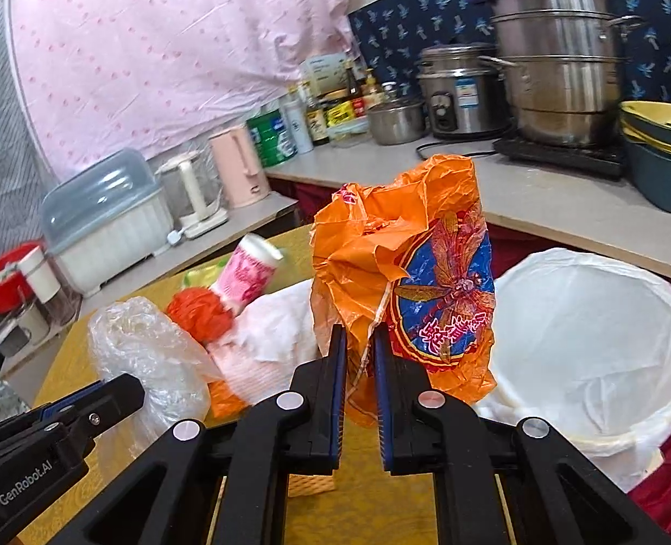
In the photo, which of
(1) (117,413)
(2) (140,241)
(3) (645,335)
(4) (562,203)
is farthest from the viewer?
(2) (140,241)

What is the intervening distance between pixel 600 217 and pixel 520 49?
336 millimetres

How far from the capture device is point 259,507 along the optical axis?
1.85 inches

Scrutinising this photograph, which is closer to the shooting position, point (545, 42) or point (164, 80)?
point (545, 42)

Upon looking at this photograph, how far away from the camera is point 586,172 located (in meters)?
0.472

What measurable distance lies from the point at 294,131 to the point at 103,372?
110.4 centimetres

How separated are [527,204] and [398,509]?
0.445 meters

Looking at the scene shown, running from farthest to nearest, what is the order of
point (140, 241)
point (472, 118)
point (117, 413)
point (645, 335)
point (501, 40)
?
point (140, 241) > point (472, 118) > point (501, 40) > point (645, 335) > point (117, 413)

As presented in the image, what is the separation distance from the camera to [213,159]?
0.966m

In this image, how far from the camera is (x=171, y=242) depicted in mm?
871

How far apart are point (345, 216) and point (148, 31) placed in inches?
45.56

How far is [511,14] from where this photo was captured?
393 millimetres

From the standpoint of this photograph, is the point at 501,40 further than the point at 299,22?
No

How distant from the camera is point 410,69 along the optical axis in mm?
1098

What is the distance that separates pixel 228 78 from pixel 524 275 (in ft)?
3.673

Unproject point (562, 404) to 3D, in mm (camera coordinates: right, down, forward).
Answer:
(324, 200, 382)

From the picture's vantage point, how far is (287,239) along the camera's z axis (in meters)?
0.644

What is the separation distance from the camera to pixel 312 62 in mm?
1164

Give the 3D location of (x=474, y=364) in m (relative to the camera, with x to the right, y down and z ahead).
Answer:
(0.056, 0.039, 0.127)

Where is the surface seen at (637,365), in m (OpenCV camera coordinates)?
(0.372, 0.126, 0.281)

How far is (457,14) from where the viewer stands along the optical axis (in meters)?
0.769

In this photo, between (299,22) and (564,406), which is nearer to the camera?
(564,406)

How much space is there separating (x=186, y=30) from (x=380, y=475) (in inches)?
49.13
